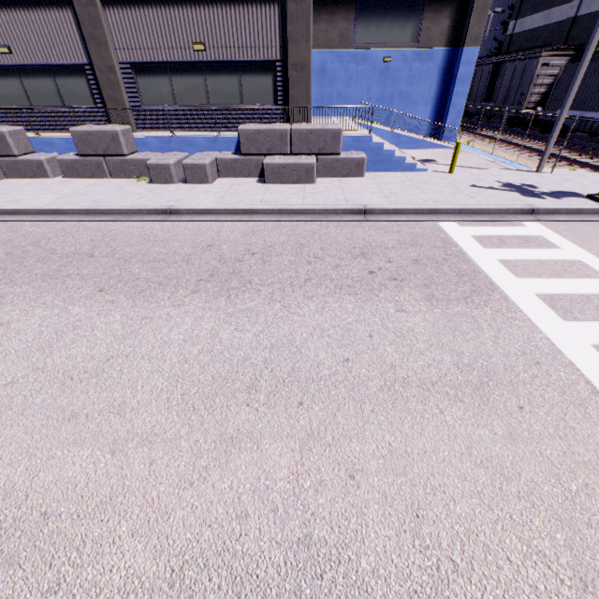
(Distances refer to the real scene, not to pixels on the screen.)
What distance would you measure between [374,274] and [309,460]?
164 inches

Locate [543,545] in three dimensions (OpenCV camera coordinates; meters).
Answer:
(2.10, 2.12, 2.58)

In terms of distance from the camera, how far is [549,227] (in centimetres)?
836

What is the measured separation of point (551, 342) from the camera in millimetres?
4625

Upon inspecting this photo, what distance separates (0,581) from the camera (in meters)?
2.42

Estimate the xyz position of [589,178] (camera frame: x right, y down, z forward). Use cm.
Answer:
(1136, -476, 1175)

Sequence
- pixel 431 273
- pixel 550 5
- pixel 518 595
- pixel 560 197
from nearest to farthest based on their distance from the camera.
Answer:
pixel 518 595 < pixel 431 273 < pixel 560 197 < pixel 550 5

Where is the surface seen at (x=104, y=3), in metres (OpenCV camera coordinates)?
(-7.41, -11.25, 11.38)

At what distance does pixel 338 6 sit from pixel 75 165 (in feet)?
55.4

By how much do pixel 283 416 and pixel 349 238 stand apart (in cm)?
548

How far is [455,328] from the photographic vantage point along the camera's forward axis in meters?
4.90

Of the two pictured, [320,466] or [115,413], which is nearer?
[320,466]

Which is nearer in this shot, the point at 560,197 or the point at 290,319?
the point at 290,319

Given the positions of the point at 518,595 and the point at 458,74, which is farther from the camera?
the point at 458,74

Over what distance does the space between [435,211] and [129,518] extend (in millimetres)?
9678

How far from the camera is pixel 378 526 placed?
270 cm

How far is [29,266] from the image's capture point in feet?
22.3

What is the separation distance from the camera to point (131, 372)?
166 inches

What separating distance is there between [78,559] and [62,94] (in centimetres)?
1769

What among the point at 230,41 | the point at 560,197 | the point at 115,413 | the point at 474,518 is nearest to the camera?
the point at 474,518

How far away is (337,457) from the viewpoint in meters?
3.21

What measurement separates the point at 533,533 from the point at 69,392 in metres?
5.32

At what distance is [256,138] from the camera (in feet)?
37.6
